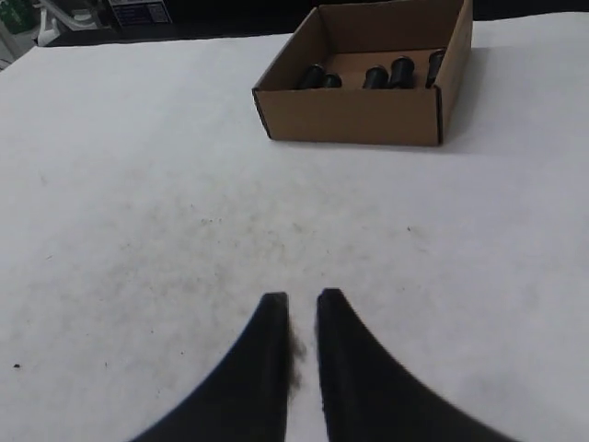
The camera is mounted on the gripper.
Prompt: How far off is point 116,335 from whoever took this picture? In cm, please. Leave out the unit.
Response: 28.3

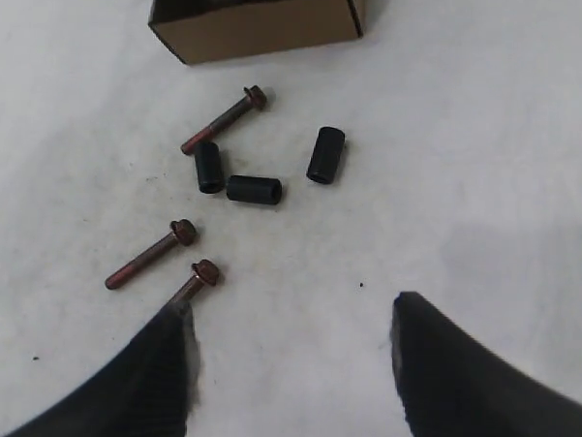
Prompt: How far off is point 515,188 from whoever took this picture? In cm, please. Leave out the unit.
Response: 27.3

